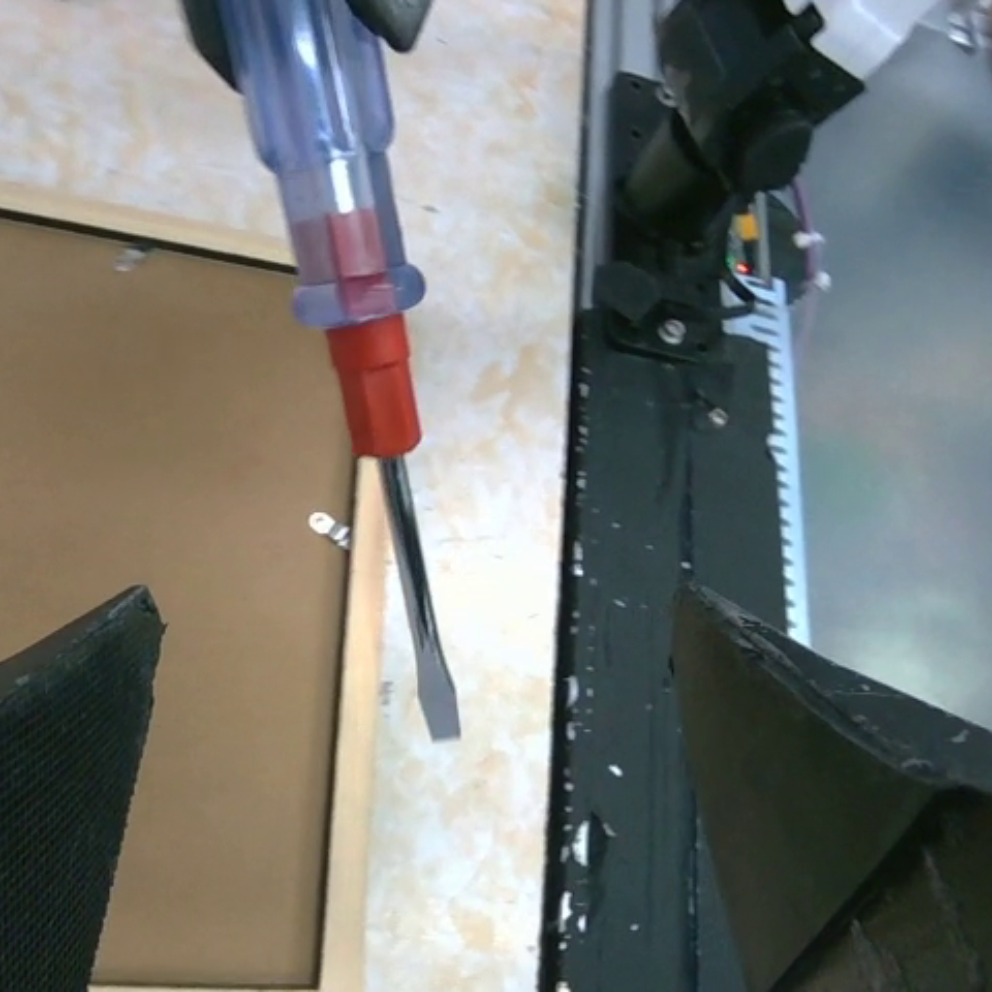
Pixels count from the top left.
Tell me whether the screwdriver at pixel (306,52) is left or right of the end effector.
That's left.
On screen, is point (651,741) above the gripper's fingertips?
No.
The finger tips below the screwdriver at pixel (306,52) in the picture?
Yes.
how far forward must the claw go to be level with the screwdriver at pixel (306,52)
4.2 cm along the approach axis.
